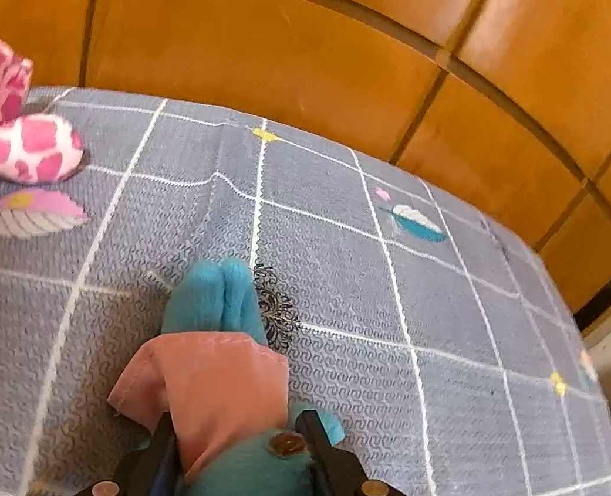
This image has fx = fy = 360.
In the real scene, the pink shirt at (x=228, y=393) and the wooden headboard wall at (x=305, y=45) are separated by 0.367 metres, point to point.
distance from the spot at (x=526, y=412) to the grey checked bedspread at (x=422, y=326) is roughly 0.118 metres
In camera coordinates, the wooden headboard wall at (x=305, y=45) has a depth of 0.352 metres.
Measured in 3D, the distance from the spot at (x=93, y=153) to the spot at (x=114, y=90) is 0.176 metres.
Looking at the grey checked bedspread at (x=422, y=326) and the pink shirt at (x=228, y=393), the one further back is the grey checked bedspread.
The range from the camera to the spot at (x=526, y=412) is 0.223 metres.
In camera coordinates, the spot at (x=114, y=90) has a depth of 0.344 metres.
